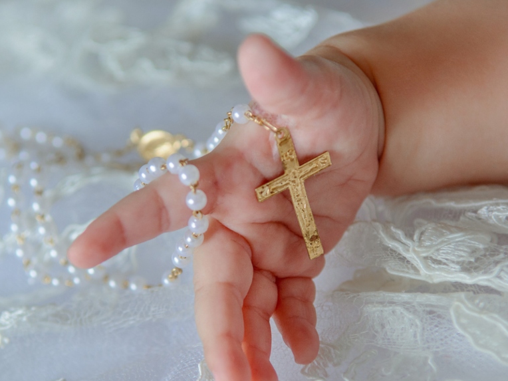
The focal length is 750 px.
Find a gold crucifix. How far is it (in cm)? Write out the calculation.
Location: (296, 185)
Edge pixels: (266, 121), (315, 256)
Apparent size = √((315 − 266)² + (256 − 121)²) = 144 px
Real size ≈ 3.6 cm
Distance from the camera = focal length × real size ÷ apparent size = 750 × 3.6 ÷ 144 = 18.8 cm
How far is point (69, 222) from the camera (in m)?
0.236
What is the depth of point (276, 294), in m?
0.191
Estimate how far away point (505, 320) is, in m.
0.159
